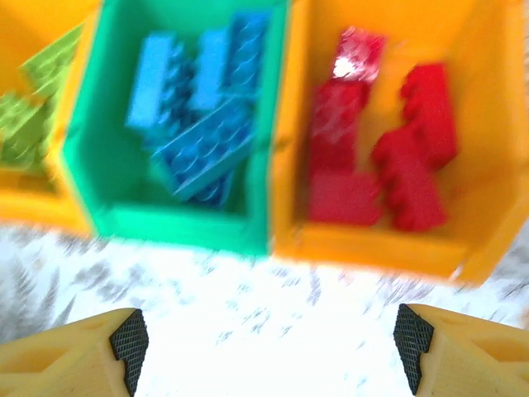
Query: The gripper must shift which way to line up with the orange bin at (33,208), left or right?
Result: Left.
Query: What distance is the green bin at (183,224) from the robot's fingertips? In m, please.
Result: 0.122 m.
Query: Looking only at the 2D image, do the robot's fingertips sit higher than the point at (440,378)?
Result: Yes.
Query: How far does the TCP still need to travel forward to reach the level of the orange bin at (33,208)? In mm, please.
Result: 130 mm.
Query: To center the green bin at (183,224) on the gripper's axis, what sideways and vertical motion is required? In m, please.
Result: Left: 0.052 m, down: 0.028 m.
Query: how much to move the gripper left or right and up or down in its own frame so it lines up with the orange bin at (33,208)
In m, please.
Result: Left: 0.163 m, down: 0.028 m.
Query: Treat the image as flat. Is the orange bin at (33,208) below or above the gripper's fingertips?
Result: Above.
